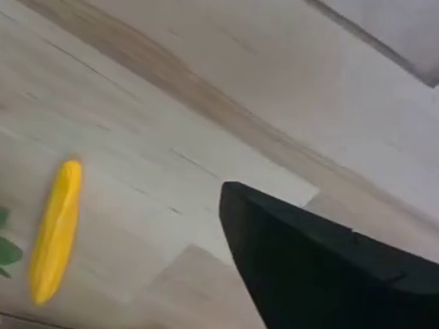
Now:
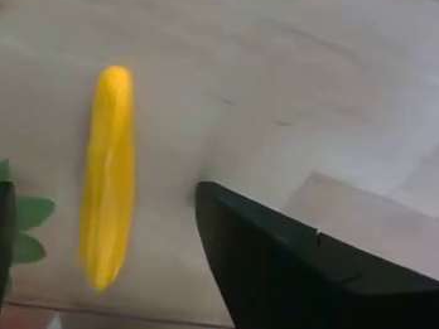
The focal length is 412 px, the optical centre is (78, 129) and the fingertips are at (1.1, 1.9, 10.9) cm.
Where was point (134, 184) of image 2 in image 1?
[74, 236]
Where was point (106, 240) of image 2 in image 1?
[49, 270]
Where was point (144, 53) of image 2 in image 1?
[93, 155]
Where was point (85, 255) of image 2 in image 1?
[32, 278]
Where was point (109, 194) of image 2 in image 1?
[56, 240]
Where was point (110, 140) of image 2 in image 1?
[62, 206]
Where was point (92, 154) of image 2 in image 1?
[49, 214]
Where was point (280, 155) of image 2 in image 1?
[171, 231]
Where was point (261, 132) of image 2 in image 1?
[162, 215]
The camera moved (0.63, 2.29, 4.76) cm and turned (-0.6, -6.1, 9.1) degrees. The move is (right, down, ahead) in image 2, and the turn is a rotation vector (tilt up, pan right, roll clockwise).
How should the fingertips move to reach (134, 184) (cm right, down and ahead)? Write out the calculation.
Match in image 1: (74, 236)
Lens distortion: small
Without the rotation = (74, 236) rotated by (0.6, 6.1, -9.1) degrees = (135, 228)
Parallax in y = 228 − 184 = 44 px
Pixels from centre = 228 − 129 = 99 px
Depth = (focal length × move down − pixels from centre × move ahead) / parallax = (412 × 2.29 − 99 × 4.76) / 44 = (943.48 − 471.24) / 44 = 472.24 / 44 = 10.7 cm
Right of the camera = (x − centre x) × depth / focal length = (134 − 78) × 10.7 / 412 = 1.5 cm
Down from the camera = (y − centre y) × depth / focal length = (184 − 129) × 10.7 / 412 = 1.4 cm
From the fingertips = (right, down, depth) − fingertips = (1.5, 1.4, 10.7) − (1.1, 1.9, 10.9) = (0.4, -0.5, -0.2) cm
Is that point where the fingertips would close? yes
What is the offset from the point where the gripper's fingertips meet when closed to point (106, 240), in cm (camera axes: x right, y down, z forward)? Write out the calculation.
Match in image 1: (49, 270)
Lens distortion: small
Without the rotation = (49, 270) rotated by (0.6, 6.1, -9.1) degrees = (115, 265)
Parallax in y = 265 − 240 = 25 px
Pixels from centre = 265 − 129 = 136 px
Depth = (focal length × move down − pixels from centre × move ahead) / parallax = (412 × 2.29 − 136 × 4.76) / 25 = (943.48 − 647.36) / 25 = 296.12 / 25 = 11.8 cm
Right of the camera = (x − centre x) × depth / focal length = (106 − 78) × 11.8 / 412 = 0.8 cm
Down from the camera = (y − centre y) × depth / focal length = (240 − 129) × 11.8 / 412 = 3.2 cm
From the fingertips = (right, down, depth) − fingertips = (0.8, 3.2, 11.8) − (1.1, 1.9, 10.9) = (-0.3, 1.3, 0.9) cm
Is that point where the fingertips would close? maybe
